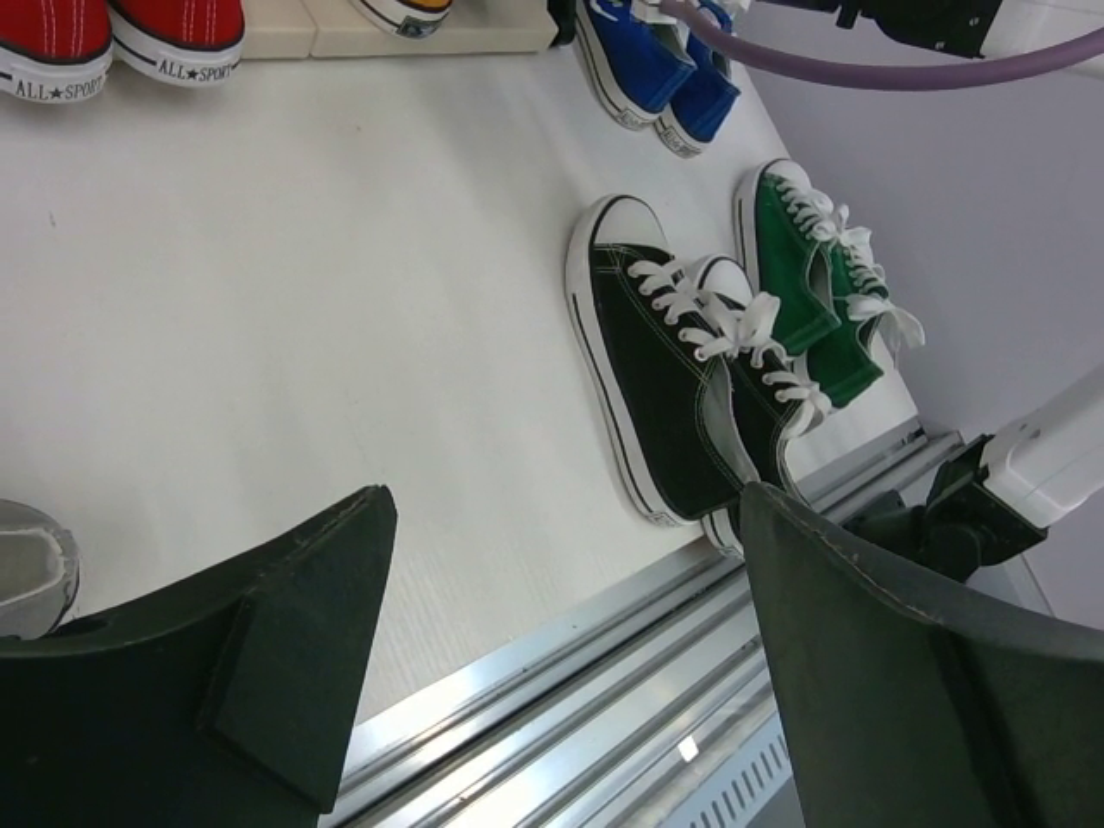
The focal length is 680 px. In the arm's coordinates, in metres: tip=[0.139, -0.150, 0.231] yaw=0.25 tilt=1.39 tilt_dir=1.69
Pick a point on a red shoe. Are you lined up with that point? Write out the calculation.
Red shoe: pixel (178, 42)
Spot straight below the gripper: (299, 635)
Gap right in the image ~ -0.120 m
Gap up in the image ~ 0.250 m
Image right, in the arm's axes = (cos(yaw), sin(yaw)) = (cos(0.25), sin(0.25)) = (0.969, 0.247)
Image up, in the arm's axes = (-sin(yaw), cos(yaw)) = (-0.247, 0.969)
Move = gap right * image right + gap up * image up = -0.120 * (0.969, 0.247) + 0.250 * (-0.247, 0.969) = (-0.178, 0.213) m
Goal = tip + move = (0.139, -0.150) + (-0.178, 0.213) = (-0.039, 0.063) m
Distance to move = sqrt((-0.178)**2 + 0.213**2) = 0.278 m
Lined up (within 0.02 m)? 0.278 >= 0.02, so no
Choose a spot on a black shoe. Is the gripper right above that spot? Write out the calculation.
Black shoe: pixel (642, 328)
Spot straight below the gripper: (299, 635)
Gap right in the image ~ 0.181 m
Gap up in the image ~ 0.214 m
Image right, in the arm's axes = (cos(yaw), sin(yaw)) = (cos(0.25), sin(0.25)) = (0.969, 0.247)
Image up, in the arm's axes = (-sin(yaw), cos(yaw)) = (-0.247, 0.969)
Move = gap right * image right + gap up * image up = 0.181 * (0.969, 0.247) + 0.214 * (-0.247, 0.969) = (0.123, 0.252) m
Goal = tip + move = (0.139, -0.150) + (0.123, 0.252) = (0.262, 0.102) m
Distance to move = sqrt(0.123**2 + 0.252**2) = 0.280 m
Lined up (within 0.02 m)? 0.280 >= 0.02, so no
